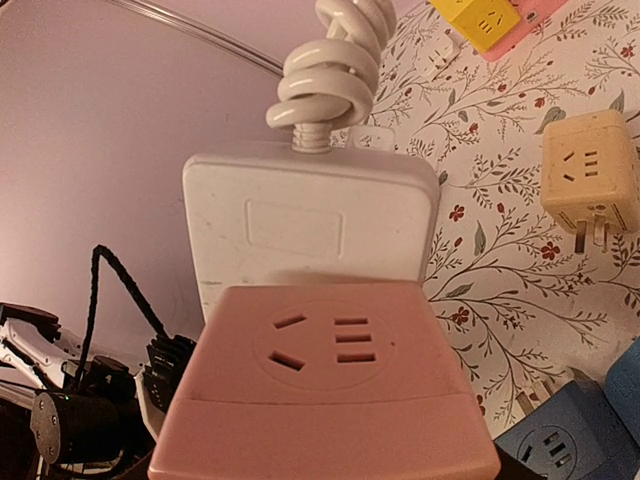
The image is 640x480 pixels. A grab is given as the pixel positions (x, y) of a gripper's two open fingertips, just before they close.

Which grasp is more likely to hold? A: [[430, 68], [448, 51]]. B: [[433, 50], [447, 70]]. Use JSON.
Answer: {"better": "B", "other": "too_narrow"}

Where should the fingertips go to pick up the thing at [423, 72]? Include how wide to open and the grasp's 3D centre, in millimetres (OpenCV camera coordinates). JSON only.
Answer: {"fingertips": [[419, 81], [460, 38]], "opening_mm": 82, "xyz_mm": [155, -235, 390]}

